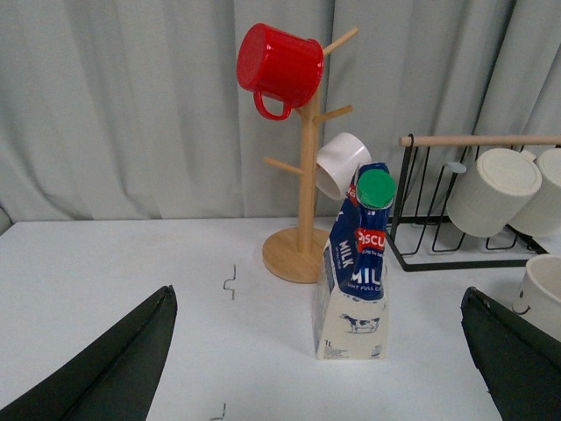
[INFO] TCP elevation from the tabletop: 10.1 inches
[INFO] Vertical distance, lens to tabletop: 12.9 inches
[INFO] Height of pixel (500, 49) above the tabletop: 11.0 inches
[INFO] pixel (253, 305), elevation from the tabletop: 0.0 inches
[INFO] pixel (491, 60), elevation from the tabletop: 10.4 inches
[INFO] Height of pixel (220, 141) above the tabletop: 6.1 inches
